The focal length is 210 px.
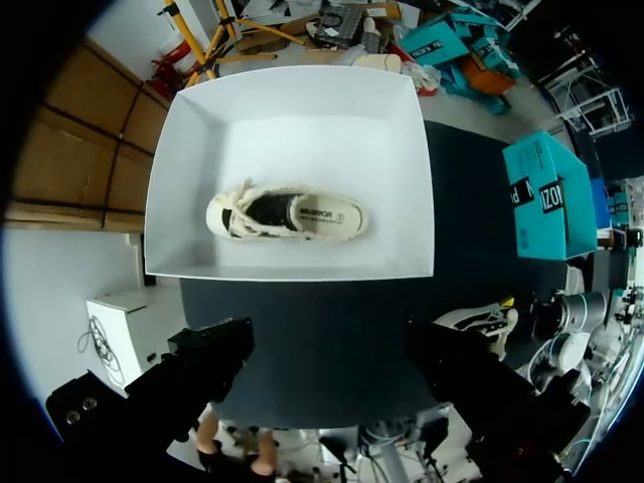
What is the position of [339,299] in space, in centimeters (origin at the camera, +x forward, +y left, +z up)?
(36.2, -1.4, -8.7)

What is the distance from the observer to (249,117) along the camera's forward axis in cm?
33.8

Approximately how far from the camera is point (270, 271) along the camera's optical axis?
0.974 feet

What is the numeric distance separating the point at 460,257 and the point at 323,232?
281mm

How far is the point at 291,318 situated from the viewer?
0.358 meters

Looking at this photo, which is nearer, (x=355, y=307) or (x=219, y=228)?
(x=219, y=228)

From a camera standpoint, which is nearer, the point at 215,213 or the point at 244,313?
the point at 215,213

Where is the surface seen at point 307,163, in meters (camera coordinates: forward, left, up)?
(0.355, 0.043, 0.153)

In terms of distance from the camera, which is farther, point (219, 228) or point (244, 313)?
point (244, 313)

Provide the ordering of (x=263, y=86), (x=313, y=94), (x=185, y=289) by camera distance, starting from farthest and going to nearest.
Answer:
(x=185, y=289) → (x=313, y=94) → (x=263, y=86)

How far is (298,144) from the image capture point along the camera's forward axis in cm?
35.4

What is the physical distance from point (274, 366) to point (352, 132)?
476 mm

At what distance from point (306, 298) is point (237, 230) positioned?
16.3cm

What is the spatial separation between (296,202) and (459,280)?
1.139 ft

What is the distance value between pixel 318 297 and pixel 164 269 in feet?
0.860

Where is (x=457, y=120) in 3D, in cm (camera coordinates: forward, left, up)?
(116.8, -94.2, 97.0)

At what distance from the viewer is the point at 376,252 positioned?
364 millimetres

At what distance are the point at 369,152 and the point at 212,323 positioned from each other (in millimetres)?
444

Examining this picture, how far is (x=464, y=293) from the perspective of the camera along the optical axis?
1.237 feet

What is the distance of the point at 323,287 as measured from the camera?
1.181 ft

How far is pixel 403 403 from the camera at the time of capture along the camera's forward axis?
1.227 ft

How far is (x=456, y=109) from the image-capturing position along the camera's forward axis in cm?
116.9

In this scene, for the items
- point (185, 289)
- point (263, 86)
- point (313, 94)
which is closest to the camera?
point (263, 86)
